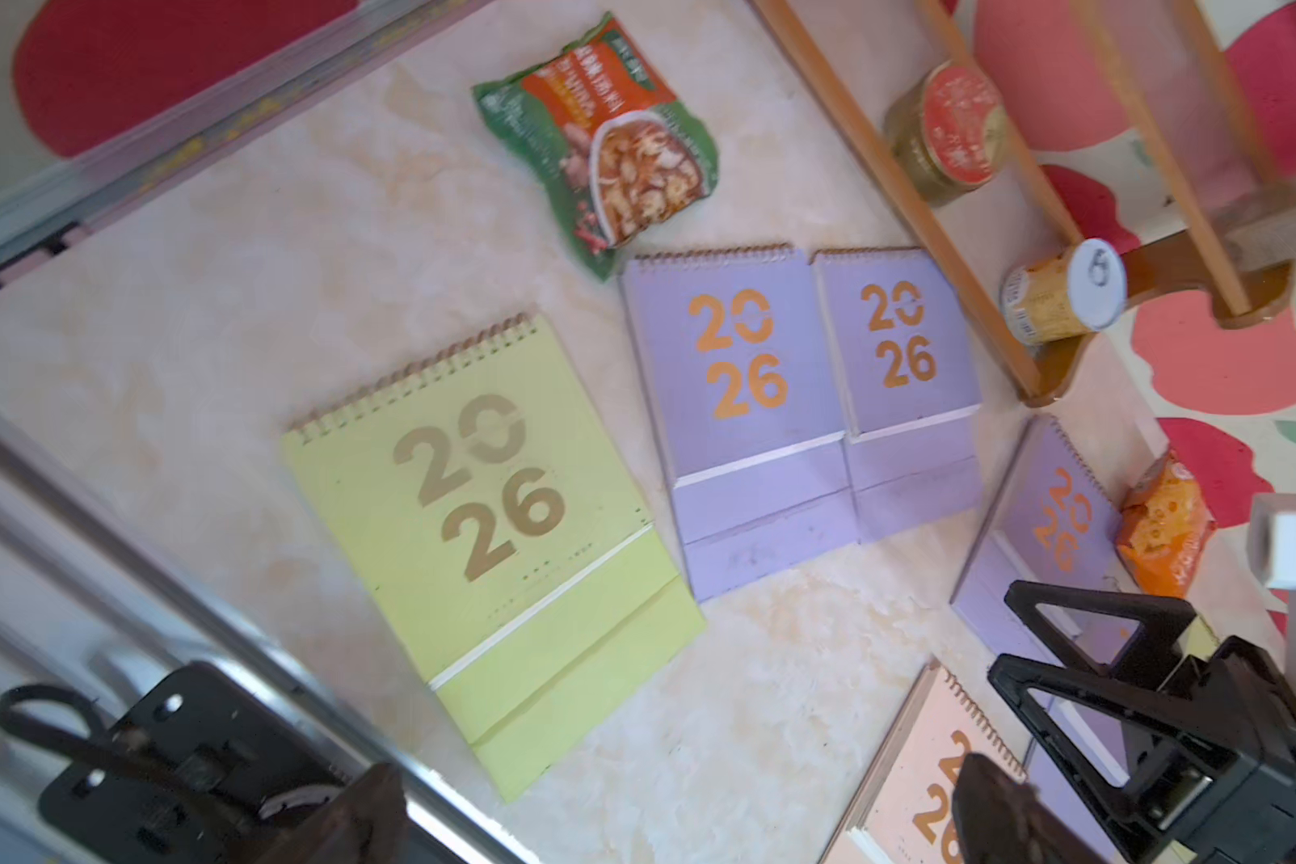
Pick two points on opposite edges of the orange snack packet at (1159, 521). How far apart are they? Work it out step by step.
Physical span ≈ 8.7 cm
Opposite edges: (1123, 506), (1205, 542)
Apparent span = sqrt((1205 - 1123)^2 + (542 - 506)^2) = 90 px
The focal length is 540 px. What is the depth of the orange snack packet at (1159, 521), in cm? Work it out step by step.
Distance = focal length * physical span / apparent span = 540 * 8.7 / 90 = 52.2 cm
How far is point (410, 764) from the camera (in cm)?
28.1
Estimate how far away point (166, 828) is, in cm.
22.0
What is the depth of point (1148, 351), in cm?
62.6
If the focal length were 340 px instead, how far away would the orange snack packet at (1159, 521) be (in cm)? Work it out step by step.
Distance = focal length * physical span / apparent span = 340 * 8.7 / 90 = 32.9 cm
